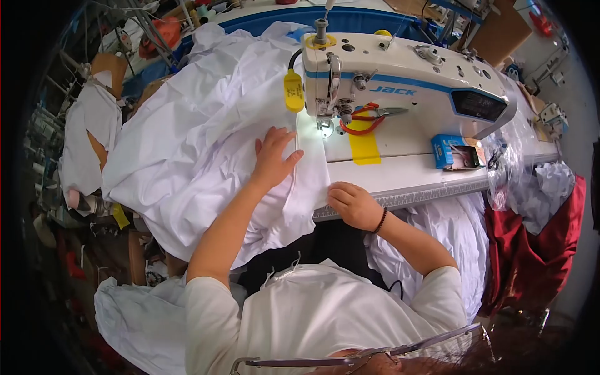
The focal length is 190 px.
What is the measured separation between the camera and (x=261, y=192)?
0.346 m

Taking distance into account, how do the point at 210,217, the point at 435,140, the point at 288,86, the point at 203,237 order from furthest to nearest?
the point at 435,140 > the point at 210,217 > the point at 203,237 > the point at 288,86

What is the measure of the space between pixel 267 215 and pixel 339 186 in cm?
15.5

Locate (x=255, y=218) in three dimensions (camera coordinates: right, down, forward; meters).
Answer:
(-0.120, 0.068, 0.383)

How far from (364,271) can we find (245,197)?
1.419 feet

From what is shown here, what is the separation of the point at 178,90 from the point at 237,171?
403mm

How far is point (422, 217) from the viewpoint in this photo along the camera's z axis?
559mm

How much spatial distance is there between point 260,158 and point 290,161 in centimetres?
6.0

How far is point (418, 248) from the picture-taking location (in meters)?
0.310

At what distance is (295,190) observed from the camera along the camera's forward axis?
38.6cm

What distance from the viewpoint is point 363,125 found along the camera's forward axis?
16.61 inches

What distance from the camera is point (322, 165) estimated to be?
1.314 ft

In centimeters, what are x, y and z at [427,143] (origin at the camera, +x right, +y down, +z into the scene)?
(29.0, -10.8, 42.0)

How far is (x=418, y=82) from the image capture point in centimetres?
22.4

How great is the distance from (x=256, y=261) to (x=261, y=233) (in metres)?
0.197

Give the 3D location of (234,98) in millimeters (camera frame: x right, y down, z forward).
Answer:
(-215, -236, 451)

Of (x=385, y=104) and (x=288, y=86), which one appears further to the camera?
(x=385, y=104)

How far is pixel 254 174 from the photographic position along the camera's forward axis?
35.1 cm

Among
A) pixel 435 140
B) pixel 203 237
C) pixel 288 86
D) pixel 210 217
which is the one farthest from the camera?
pixel 435 140

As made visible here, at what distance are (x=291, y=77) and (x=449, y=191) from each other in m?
0.442

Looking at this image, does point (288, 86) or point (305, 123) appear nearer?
point (288, 86)

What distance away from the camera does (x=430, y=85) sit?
22.5cm
